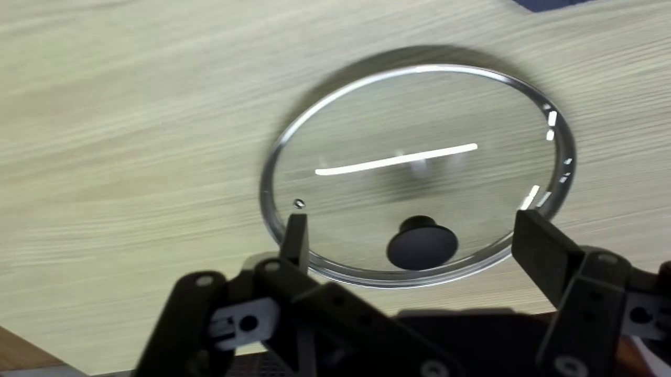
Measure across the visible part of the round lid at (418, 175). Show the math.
Real size ≈ 27.8 cm
Opposite edges: (261, 201), (574, 150)
Size in pixels = sqrt((574 - 261)^2 + (201 - 150)^2) = 317 px
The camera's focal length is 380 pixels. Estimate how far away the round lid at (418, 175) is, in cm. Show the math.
Distance = focal length * real size / size in pixels = 380 * 27.8 / 317 = 33.3 cm
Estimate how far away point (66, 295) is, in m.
0.474
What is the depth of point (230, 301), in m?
0.111
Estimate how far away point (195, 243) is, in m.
0.411
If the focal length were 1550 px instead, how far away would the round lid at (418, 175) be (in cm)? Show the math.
Distance = focal length * real size / size in pixels = 1550 * 27.8 / 317 = 135.9 cm
